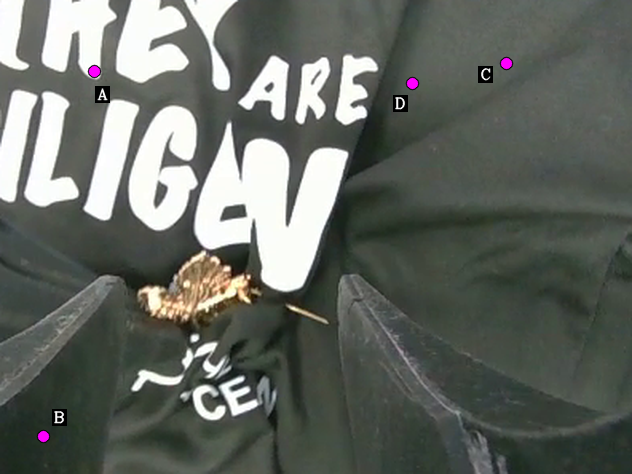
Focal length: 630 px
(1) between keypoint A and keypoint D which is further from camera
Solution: keypoint A
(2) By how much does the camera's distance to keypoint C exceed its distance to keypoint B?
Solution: 0.095 m
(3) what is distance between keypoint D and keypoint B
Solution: 0.148 m
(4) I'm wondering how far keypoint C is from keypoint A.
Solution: 0.151 m
